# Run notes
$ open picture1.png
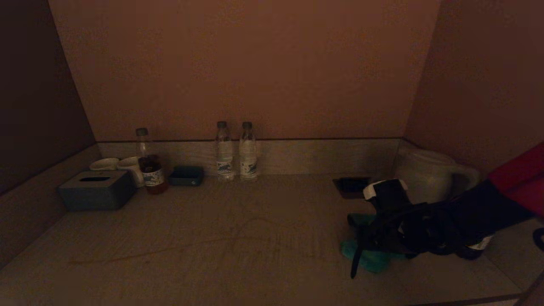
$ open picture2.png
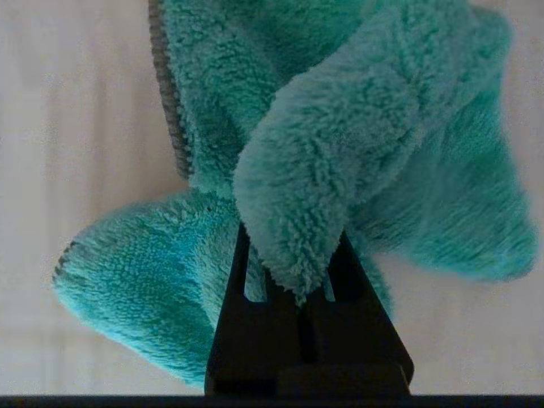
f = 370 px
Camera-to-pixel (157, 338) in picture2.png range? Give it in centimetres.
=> 12.5
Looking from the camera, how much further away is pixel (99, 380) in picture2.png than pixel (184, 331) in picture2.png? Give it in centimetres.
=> 2.2
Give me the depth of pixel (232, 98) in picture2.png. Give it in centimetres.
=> 11.6
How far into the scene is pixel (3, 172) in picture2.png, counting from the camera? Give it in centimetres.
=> 14.2
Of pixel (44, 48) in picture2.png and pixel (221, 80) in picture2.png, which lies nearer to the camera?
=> pixel (221, 80) in picture2.png
